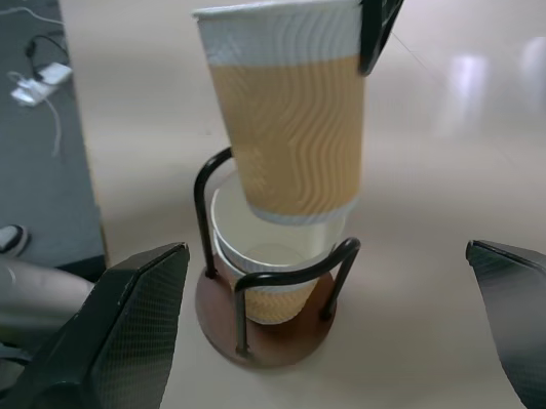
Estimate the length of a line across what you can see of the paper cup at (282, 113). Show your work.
True size ≈ 5.8 cm
Edges: (223, 118), (362, 107)
Size in the image = √((362 − 223)² + (118 − 107)²) = 139 px
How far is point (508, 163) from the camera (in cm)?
42.5
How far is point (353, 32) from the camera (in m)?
0.145
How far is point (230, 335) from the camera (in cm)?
28.9
